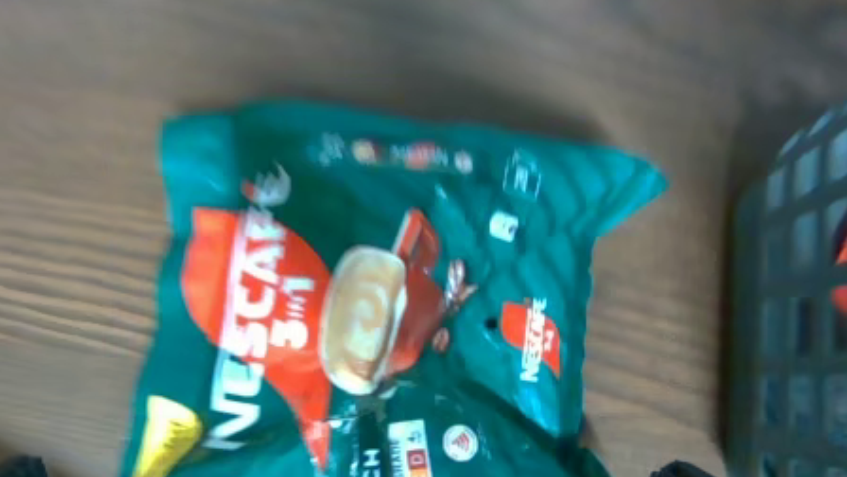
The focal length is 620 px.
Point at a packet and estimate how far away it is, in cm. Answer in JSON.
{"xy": [358, 407], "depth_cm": 23.8}
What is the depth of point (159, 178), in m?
0.339
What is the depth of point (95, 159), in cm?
34.0
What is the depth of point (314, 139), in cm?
26.8
